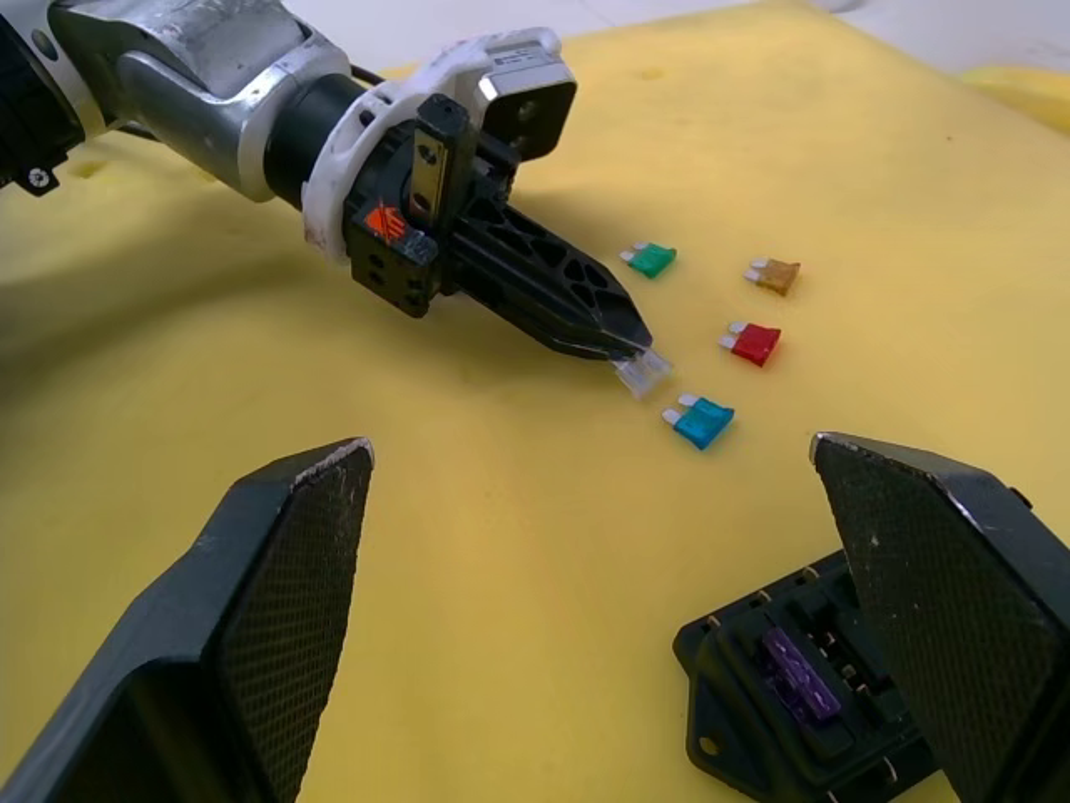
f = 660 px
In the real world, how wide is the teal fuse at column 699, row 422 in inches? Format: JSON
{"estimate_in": 0.8}
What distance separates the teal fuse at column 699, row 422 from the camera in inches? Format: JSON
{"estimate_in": 8.9}
